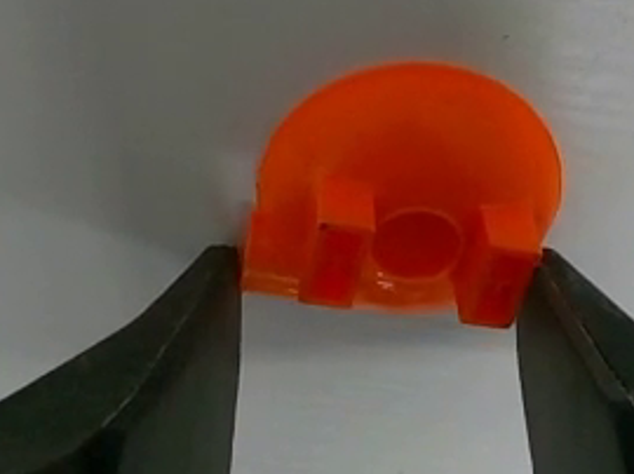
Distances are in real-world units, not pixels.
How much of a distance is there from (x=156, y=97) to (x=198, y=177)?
1.5 cm

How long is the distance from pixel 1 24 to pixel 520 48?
0.071 m

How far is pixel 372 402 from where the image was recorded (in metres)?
0.176

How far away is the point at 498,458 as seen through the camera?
0.614ft

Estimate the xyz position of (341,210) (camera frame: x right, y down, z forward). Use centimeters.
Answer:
(0.4, -0.4, 12.9)

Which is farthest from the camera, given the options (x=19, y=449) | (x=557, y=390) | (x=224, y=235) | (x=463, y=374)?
(x=463, y=374)

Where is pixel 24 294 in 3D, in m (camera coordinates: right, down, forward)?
(-0.048, 0.009, 0.159)

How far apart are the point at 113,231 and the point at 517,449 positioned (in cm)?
9.0

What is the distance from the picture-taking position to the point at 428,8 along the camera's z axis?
0.123 meters

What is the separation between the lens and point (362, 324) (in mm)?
163

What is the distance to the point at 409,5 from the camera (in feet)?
0.403

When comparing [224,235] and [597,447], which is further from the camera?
[224,235]

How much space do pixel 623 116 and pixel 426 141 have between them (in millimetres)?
31

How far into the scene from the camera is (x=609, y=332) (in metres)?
0.102

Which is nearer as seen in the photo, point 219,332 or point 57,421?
point 57,421

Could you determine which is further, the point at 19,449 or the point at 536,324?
the point at 536,324

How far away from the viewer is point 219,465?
121 millimetres

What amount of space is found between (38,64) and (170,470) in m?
0.064

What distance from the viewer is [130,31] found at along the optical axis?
0.127 meters

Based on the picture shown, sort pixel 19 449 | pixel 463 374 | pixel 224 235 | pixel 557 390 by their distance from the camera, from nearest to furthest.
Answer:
pixel 19 449 < pixel 557 390 < pixel 224 235 < pixel 463 374

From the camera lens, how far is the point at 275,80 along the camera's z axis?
13.1 centimetres

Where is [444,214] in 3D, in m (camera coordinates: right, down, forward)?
(0.019, -0.003, 0.135)

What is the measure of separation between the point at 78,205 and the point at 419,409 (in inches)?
2.91
